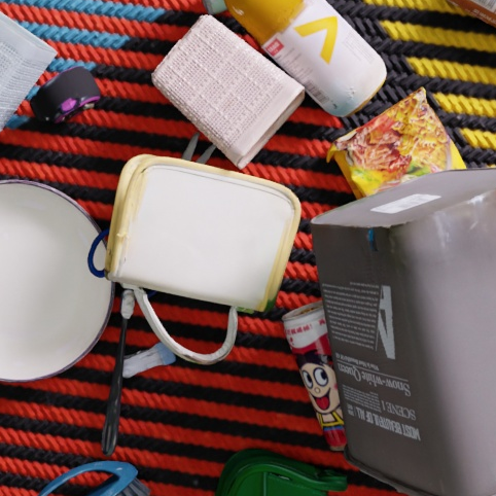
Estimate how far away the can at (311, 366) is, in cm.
88.4
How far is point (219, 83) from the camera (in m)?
0.81
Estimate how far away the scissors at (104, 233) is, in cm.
88.1
